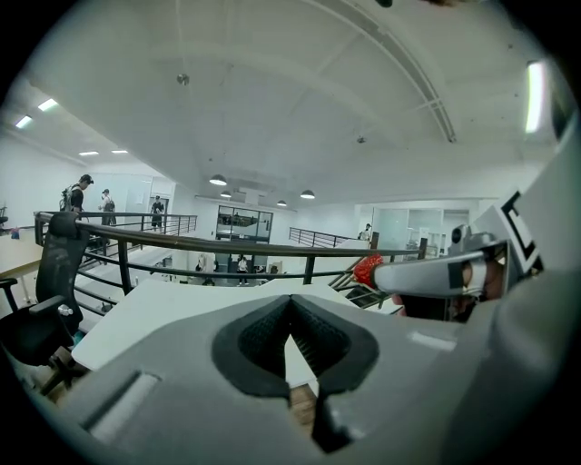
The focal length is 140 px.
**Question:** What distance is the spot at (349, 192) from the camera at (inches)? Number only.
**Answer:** 169.5

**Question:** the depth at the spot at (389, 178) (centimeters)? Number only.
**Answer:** 318.2

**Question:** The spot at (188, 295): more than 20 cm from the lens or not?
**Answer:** Yes.

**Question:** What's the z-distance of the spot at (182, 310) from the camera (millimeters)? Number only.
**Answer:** 450

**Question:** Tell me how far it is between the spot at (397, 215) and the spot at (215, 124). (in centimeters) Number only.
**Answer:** 674.2

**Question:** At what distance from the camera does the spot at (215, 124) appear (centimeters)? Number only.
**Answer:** 272.6

